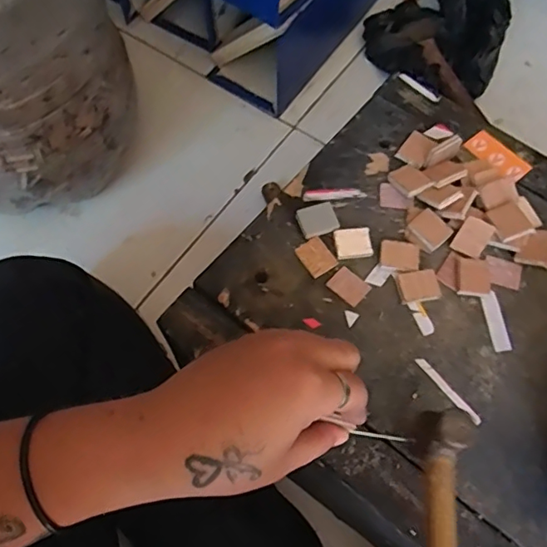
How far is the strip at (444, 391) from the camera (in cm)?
31.6
